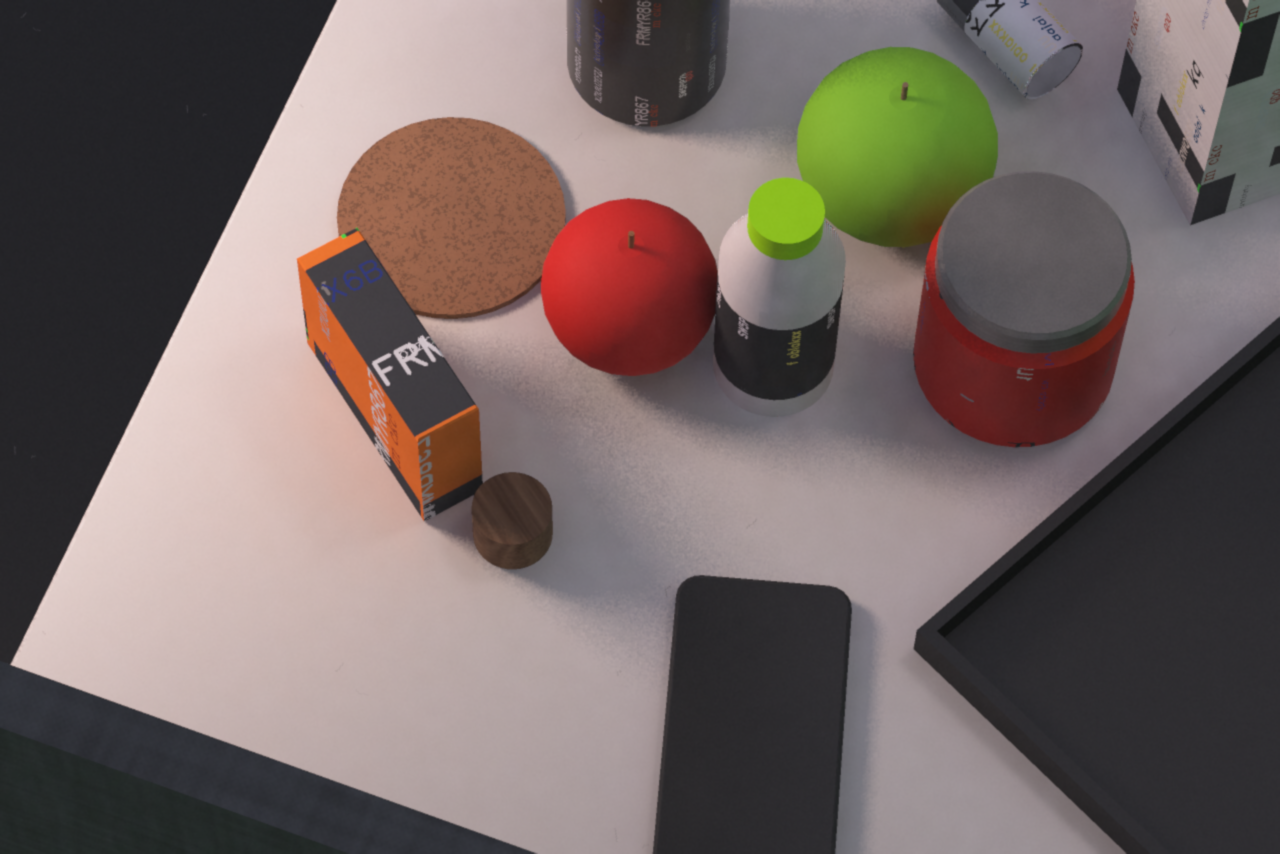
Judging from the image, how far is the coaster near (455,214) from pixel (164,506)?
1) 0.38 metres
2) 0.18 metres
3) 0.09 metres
2) 0.18 metres
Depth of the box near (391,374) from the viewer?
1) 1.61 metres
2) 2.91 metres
1) 1.61 metres
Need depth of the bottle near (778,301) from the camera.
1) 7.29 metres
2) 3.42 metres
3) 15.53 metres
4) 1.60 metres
4) 1.60 metres
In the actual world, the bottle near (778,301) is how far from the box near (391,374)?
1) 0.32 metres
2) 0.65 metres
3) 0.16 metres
3) 0.16 metres
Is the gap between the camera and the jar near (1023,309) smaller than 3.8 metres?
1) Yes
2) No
1) Yes
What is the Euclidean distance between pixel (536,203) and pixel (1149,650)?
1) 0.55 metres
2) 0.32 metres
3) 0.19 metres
2) 0.32 metres
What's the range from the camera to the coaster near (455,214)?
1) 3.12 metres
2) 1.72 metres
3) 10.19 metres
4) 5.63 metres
2) 1.72 metres
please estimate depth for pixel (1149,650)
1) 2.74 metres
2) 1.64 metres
2) 1.64 metres
